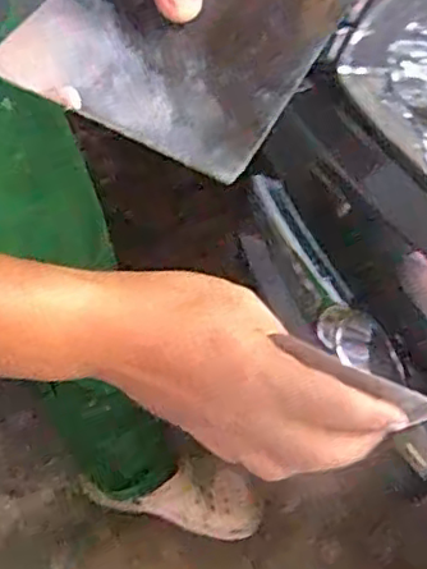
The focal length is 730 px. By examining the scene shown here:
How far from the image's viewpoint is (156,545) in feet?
3.686

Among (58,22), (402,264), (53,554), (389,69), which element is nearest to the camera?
(58,22)

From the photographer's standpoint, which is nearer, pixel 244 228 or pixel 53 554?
pixel 244 228

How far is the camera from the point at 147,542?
112.7 cm

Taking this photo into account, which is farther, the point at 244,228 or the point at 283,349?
the point at 244,228

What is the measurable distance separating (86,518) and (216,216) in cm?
58.0

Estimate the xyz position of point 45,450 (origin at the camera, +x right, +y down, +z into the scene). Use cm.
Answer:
(-27.2, 27.0, 120.8)

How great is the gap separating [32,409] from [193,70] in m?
1.037

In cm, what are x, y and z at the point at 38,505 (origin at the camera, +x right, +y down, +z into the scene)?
(-27.0, 34.3, 115.8)

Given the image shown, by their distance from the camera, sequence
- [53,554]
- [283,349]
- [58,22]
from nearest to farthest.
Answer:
1. [58,22]
2. [283,349]
3. [53,554]

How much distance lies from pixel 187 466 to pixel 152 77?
917 millimetres

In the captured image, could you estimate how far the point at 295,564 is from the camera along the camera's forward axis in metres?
1.091

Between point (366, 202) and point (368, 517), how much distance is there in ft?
2.405

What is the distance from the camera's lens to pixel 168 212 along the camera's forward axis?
0.833 metres

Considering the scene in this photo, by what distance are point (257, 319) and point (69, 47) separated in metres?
0.156

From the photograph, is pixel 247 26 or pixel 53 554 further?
pixel 53 554

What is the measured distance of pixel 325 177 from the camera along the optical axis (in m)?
0.587

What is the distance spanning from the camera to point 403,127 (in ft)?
2.049

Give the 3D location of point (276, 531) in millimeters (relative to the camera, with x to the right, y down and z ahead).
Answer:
(98, 376, 1117)

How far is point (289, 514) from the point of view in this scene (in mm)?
1132

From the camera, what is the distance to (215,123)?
0.271 meters

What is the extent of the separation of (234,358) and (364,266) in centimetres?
22.9

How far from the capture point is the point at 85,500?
116.9cm
